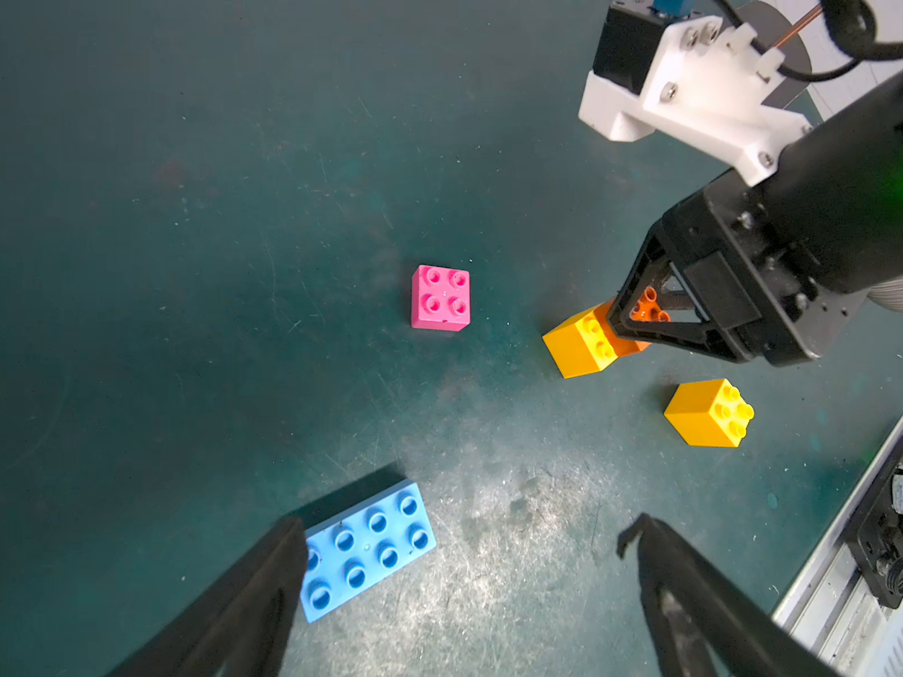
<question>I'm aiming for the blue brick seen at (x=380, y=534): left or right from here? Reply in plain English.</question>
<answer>The lateral correction needed for the blue brick seen at (x=380, y=534) is to the left.</answer>
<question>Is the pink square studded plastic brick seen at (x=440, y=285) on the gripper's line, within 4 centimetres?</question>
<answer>yes</answer>
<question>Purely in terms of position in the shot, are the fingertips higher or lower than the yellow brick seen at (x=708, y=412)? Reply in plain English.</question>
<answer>In the shot, the fingertips appear lower than the yellow brick seen at (x=708, y=412).</answer>
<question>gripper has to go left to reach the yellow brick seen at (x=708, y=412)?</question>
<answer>no</answer>
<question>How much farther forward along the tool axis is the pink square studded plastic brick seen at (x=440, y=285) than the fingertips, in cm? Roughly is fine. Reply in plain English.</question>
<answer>Counting only the direction the gripper points, the pink square studded plastic brick seen at (x=440, y=285) is ahead of the jaw tips by 14 centimetres.</answer>
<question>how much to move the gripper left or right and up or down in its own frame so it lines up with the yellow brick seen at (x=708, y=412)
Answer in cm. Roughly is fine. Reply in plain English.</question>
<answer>The in-plane displacement from the gripper axis to the yellow brick seen at (x=708, y=412) amounts to 16 centimetres right and 7 centimetres down.</answer>
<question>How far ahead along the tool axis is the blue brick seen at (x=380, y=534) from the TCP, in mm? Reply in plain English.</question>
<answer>The fingertips would come level with the blue brick seen at (x=380, y=534) after a forward move of 55 millimetres.</answer>
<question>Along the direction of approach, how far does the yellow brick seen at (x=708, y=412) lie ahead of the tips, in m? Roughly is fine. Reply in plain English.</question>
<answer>Depth-wise, along the approach, the yellow brick seen at (x=708, y=412) lies in front of the fingers by 0.14 metres.</answer>
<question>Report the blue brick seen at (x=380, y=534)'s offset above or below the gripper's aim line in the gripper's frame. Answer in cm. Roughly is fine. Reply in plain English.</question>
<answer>For the arm to point straight at the blue brick seen at (x=380, y=534), its up/down shift in gripper coordinates is 7 centimetres down.</answer>
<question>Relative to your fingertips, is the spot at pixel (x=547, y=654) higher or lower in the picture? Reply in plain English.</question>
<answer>The spot at pixel (x=547, y=654) is lower in the picture.</answer>
